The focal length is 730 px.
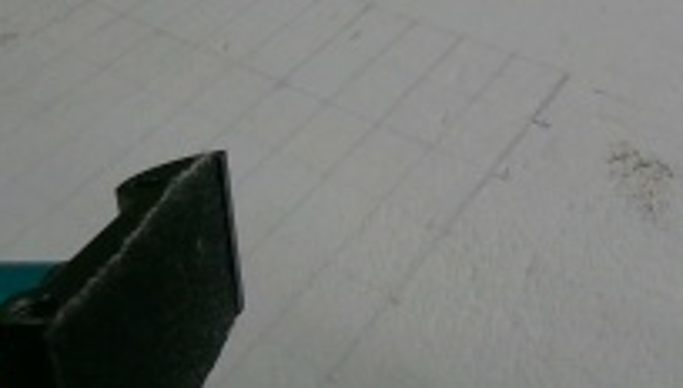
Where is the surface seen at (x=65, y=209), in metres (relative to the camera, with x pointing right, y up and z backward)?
(-0.075, -0.004, -0.216)

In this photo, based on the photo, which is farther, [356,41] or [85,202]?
[356,41]

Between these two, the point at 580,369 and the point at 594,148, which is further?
the point at 594,148

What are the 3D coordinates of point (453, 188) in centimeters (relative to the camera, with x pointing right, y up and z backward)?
(3.1, 0.1, -19.7)

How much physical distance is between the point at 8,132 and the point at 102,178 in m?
0.04

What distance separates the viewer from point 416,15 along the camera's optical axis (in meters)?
0.25

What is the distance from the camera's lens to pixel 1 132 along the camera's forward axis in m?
0.24

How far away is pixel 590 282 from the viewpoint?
17.0cm

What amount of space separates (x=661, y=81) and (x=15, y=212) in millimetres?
191

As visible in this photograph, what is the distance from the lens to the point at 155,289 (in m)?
0.08

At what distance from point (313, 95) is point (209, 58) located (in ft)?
0.14

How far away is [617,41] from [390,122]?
8.1 cm

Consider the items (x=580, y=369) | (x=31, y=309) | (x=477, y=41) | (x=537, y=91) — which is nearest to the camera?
(x=31, y=309)

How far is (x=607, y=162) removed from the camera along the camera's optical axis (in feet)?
0.63

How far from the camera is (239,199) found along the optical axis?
0.21 meters

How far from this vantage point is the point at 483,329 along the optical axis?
0.17 meters

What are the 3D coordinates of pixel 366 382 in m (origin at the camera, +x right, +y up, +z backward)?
(0.006, -0.042, -0.164)

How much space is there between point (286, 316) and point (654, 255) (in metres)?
0.09

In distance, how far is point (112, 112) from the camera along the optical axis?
0.792ft

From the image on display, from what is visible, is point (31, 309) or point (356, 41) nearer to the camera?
point (31, 309)

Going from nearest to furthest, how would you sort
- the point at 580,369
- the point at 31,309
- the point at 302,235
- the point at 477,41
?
the point at 31,309 < the point at 580,369 < the point at 302,235 < the point at 477,41

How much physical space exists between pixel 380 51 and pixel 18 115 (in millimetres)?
116

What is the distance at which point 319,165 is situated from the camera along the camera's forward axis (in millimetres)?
211
